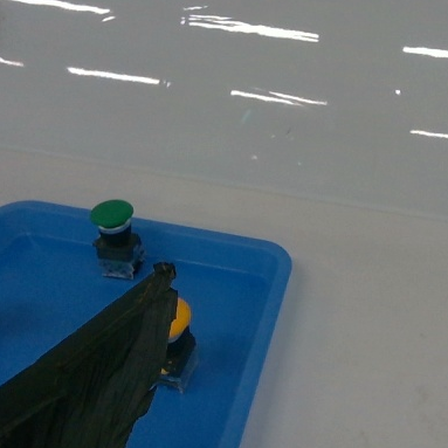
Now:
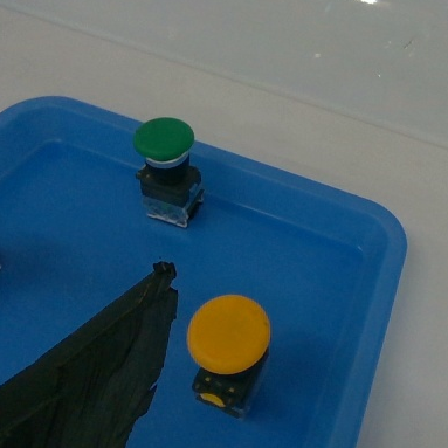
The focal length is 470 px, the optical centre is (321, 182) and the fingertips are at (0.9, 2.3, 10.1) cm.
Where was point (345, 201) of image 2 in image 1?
[247, 243]
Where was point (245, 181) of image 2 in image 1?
[174, 241]
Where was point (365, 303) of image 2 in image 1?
[263, 305]
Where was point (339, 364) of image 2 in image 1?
[246, 348]
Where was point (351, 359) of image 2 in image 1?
[252, 341]
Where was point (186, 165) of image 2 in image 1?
[129, 231]
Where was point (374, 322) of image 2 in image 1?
[268, 313]
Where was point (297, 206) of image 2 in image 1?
[213, 252]
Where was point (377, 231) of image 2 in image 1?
[271, 260]
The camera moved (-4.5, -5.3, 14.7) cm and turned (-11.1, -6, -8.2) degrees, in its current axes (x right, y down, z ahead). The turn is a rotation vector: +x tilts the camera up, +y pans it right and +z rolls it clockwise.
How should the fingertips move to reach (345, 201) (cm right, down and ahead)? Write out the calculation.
In image 1: (247, 243)
Lens distortion: small
Corrected for the turn = (247, 243) rotated by (11.1, 6, 8.2) degrees = (296, 144)
Shift in y = 144 − 201 = -57 px
Pixels from centre = 144 − 182 = -38 px
Depth = (focal length × move down − pixels from centre × move ahead) / shift = (470 × (-5.3) − (-38) × 14.7) / (-57) = (-2491 − (-558.6)) / (-57) = -1932.4 / (-57) = 33.9 cm
Right of the camera = (x − centre x) × depth / focal length = (345 − 321) × 33.9 / 470 = 1.7 cm
Down from the camera = (y − centre y) × depth / focal length = (201 − 182) × 33.9 / 470 = 1.4 cm
Offset = (right, down, depth) − fingertips = (1.7, 1.4, 33.9) − (0.9, 2.3, 10.1) = (0.8, -0.9, 23.8) cm
Between the fingers? no
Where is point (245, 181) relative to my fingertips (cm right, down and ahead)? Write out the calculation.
In image 1: (174, 241)
Lens distortion: small
Corrected for the turn = (174, 241) rotated by (11.1, 6, 8.2) degrees = (226, 132)
Shift in y = 132 − 181 = -49 px
Pixels from centre = 132 − 182 = -50 px
Depth = (focal length × move down − pixels from centre × move ahead) / shift = (470 × (-5.3) − (-50) × 14.7) / (-49) = (-2491 − (-735)) / (-49) = -1756 / (-49) = 35.8 cm
Right of the camera = (x − centre x) × depth / focal length = (245 − 321) × 35.8 / 470 = -5.8 cm
Down from the camera = (y − centre y) × depth / focal length = (181 − 182) × 35.8 / 470 = -0.1 cm
Offset = (right, down, depth) − fingertips = (-5.8, -0.1, 35.8) − (0.9, 2.3, 10.1) = (-6.7, -2.4, 25.7) cm
Between the fingers? no
